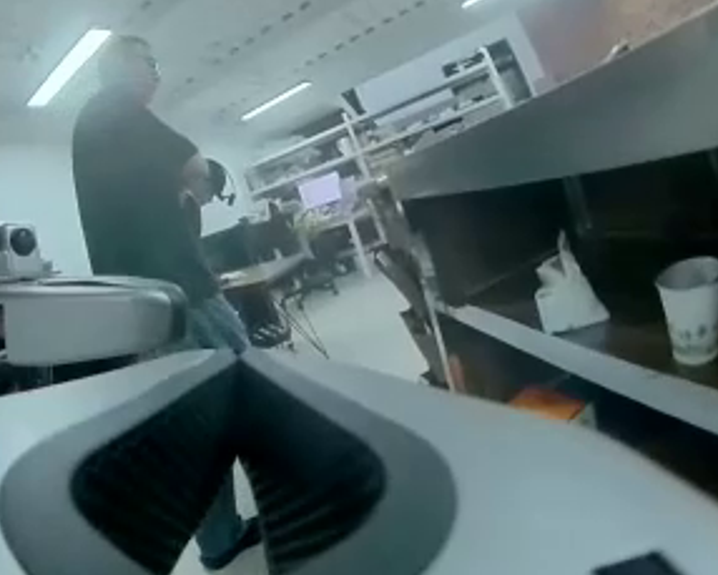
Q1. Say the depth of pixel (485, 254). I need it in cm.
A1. Around 85.6 cm.

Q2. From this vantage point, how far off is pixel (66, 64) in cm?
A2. Roughly 180.6 cm from the viewpoint.

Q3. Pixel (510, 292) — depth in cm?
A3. 78.2 cm, roughly.

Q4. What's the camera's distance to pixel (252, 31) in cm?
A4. It's about 315.8 cm away.

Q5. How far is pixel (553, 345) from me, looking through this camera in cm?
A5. 53.3 cm or so.

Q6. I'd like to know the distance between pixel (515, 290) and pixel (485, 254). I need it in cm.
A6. Just about 11.1 cm.

